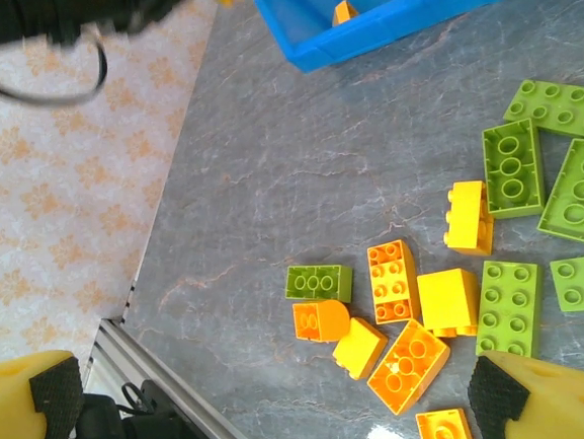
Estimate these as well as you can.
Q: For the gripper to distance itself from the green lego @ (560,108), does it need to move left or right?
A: left
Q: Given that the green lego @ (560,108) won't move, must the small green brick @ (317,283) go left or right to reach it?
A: right
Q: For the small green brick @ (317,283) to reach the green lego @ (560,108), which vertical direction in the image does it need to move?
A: up
